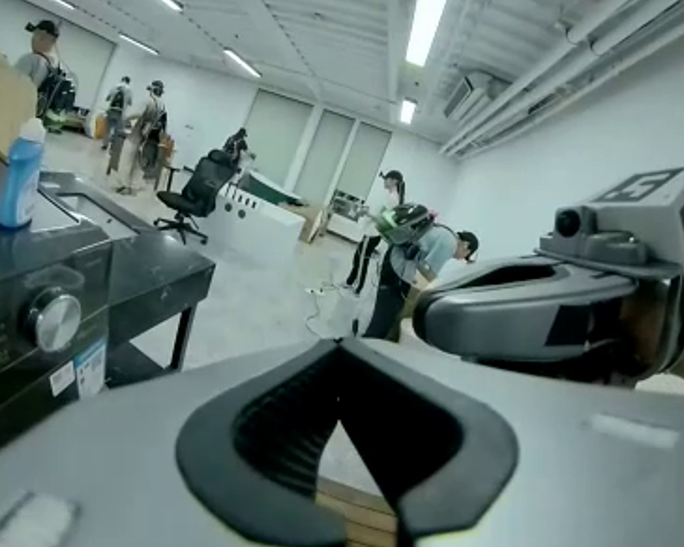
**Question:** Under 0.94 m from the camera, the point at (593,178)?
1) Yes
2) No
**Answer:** 2

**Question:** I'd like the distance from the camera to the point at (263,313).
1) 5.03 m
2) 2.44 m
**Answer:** 2

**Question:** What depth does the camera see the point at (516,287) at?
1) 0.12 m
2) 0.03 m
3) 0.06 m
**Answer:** 1

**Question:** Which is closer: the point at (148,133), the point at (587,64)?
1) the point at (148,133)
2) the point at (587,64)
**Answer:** 2

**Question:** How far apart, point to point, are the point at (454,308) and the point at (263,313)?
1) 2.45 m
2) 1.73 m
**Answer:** 1

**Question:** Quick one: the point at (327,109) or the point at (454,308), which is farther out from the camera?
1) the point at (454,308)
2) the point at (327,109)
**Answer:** 2

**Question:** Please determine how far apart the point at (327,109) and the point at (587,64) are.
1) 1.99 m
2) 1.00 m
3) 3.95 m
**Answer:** 3

